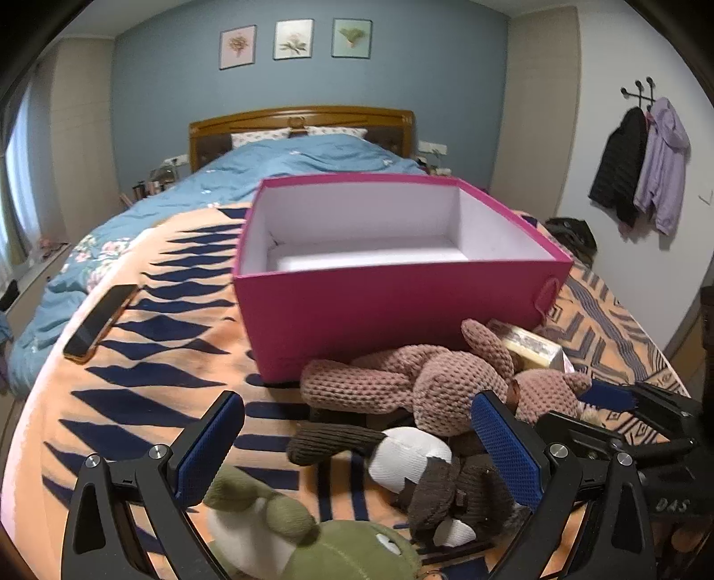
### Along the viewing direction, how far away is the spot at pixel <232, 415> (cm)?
I'd estimate 9.9 cm.

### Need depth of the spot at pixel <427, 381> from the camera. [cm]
Looks like 14.6 cm.

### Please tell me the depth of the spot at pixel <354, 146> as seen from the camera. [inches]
About 61.6 in.

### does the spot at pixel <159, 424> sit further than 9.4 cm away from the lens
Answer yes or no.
yes

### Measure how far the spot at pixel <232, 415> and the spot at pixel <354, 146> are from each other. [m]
It's about 1.861 m.

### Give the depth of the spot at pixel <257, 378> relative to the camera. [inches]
The camera is 8.6 in from the spot at pixel <257, 378>.

